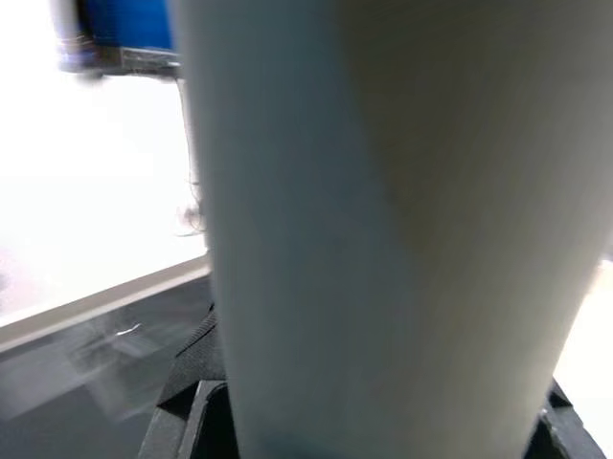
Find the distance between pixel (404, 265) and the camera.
4.6 cm

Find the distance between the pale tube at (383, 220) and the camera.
4.5 cm

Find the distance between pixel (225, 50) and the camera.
4.3 cm

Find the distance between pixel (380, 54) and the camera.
4.0 cm

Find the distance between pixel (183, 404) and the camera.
6.5 cm

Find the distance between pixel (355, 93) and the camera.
4.1 cm

